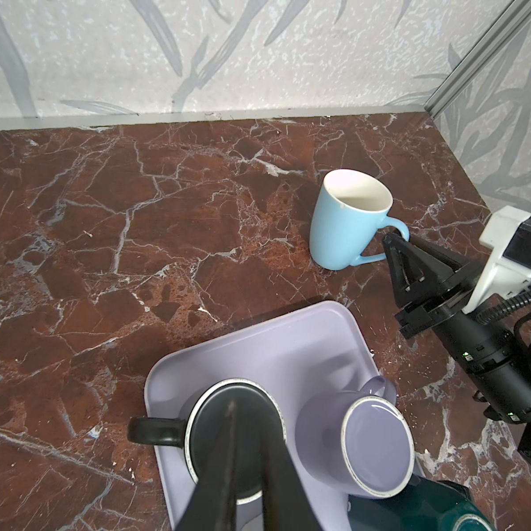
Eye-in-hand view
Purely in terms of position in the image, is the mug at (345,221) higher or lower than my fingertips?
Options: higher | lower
higher
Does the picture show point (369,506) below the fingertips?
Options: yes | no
yes
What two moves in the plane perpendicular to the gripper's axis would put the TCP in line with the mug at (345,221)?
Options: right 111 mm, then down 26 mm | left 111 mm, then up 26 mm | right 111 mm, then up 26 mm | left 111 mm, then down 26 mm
right 111 mm, then down 26 mm
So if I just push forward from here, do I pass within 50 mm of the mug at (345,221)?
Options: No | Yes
No
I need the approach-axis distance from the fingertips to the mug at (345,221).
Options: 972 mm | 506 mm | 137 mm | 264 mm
264 mm
